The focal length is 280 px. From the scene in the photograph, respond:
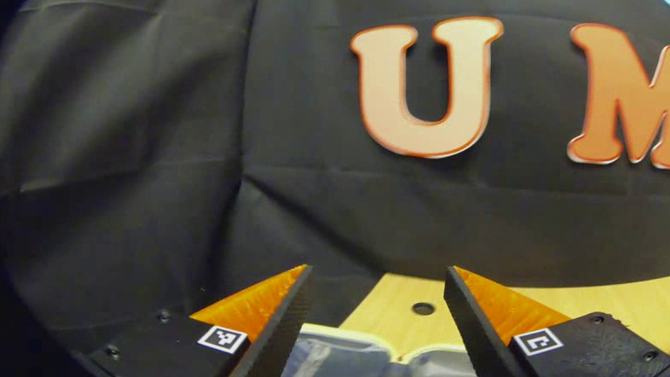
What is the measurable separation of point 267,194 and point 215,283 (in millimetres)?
348

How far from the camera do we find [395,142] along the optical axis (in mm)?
547

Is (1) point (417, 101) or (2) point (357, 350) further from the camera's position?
(1) point (417, 101)

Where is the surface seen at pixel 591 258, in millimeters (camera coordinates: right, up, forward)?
(611, -228, 431)

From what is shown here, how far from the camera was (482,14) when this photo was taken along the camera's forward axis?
373 mm

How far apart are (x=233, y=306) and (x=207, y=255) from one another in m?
0.683

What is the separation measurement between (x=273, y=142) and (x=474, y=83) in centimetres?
50.1

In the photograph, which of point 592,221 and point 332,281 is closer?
point 592,221

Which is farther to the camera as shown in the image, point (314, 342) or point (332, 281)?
point (332, 281)

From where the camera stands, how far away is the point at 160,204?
1.824ft

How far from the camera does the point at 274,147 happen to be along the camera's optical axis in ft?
2.251

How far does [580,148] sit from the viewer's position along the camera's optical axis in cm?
37.0

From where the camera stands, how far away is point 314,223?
72.4cm

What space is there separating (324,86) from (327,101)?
0.136 ft

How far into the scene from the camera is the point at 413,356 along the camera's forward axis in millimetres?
311

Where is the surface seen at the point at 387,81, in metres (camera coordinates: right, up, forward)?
(0.102, 0.248, 0.510)

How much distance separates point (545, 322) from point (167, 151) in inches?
27.22

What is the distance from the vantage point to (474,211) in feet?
1.748

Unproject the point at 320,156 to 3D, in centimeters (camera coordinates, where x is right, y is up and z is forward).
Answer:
(-3.6, 8.5, 64.3)

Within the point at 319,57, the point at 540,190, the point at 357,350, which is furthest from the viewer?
the point at 319,57

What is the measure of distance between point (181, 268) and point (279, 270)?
0.290m

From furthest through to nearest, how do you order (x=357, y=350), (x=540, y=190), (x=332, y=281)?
1. (x=332, y=281)
2. (x=540, y=190)
3. (x=357, y=350)

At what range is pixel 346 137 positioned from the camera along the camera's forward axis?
597 mm
